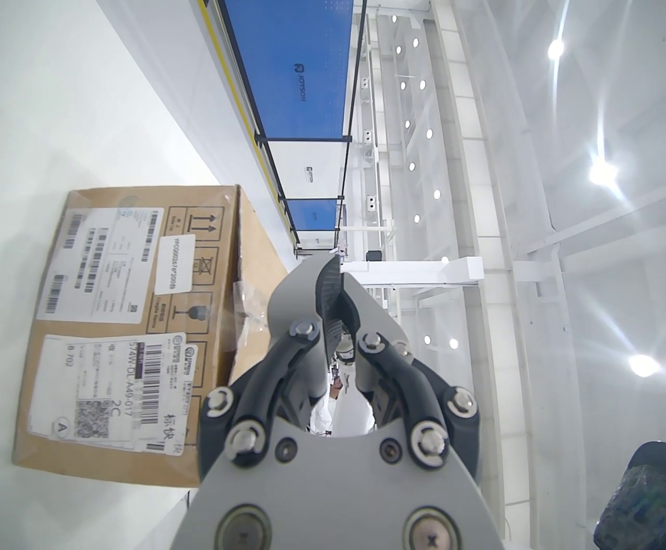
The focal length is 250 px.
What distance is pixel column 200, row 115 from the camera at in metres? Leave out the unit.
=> 1.71
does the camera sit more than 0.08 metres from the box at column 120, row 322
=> Yes
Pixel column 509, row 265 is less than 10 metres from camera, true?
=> Yes
